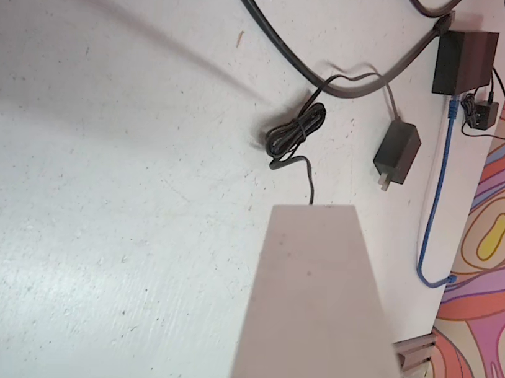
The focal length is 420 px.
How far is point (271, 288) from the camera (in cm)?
7.2
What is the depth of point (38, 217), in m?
0.179
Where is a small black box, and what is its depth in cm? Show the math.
Position in the image: (400, 144)
Endpoints: (386, 175), (410, 124)
Span in the image = √((410 − 386)² + (175 − 124)²) = 56 px
True span ≈ 5.6 cm
Depth = focal length × true span / span in the image = 420 × 5.6 / 56 = 42.0 cm
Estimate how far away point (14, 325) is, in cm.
18.2
